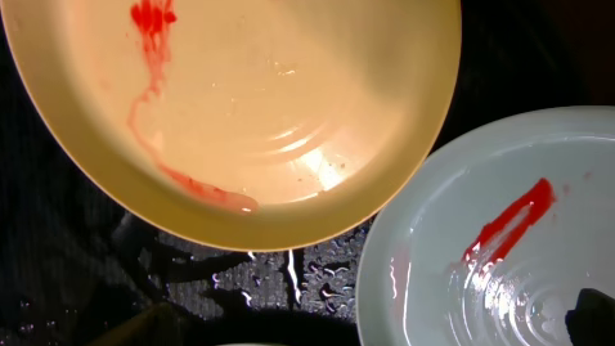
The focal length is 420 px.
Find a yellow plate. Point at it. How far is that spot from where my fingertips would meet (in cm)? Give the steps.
Where the fingertips would meet: at (363, 331), depth ≈ 9.5 cm
Yellow plate: at (234, 71), depth ≈ 18.4 cm
Forward = object depth − fingertip depth = 18.4 − 9.5 = 8.9 cm
Right of the fingertips ≈ -5.7 cm
Down from the fingertips ≈ -8.2 cm
Straight-line distance = √(forward² + right² + down²) = √(8.9² + (-5.7)² + (-8.2)²) = 13.4 cm
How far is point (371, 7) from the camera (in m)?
0.166
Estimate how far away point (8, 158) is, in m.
0.218
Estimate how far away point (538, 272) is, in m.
0.186
